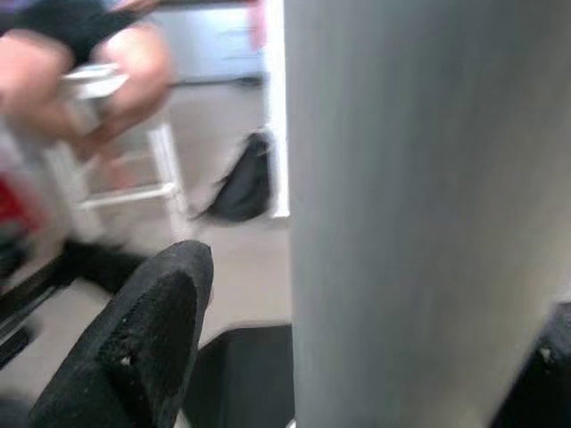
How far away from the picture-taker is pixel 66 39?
35.06 inches

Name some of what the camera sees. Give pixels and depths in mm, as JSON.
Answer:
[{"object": "leg", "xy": [419, 215], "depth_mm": 50}, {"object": "stool", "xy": [96, 85], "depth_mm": 914}]

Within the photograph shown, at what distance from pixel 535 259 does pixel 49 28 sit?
1127 millimetres

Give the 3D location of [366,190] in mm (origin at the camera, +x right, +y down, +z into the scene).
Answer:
(11, -3, 51)

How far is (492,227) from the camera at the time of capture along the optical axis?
5.0cm

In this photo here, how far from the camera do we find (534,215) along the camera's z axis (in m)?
0.050

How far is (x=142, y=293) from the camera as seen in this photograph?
0.071 meters

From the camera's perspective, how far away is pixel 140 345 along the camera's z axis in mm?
61

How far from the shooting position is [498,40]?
0.130ft

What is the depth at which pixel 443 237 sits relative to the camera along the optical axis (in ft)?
0.167

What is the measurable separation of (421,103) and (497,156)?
0.49 inches

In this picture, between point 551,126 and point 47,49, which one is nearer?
point 551,126

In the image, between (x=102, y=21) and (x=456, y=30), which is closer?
(x=456, y=30)

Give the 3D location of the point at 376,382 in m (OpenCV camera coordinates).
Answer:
(0.015, 0.031, 0.063)

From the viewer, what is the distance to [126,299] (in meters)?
0.070

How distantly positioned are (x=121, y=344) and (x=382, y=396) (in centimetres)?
4.6

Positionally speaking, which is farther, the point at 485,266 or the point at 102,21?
the point at 102,21
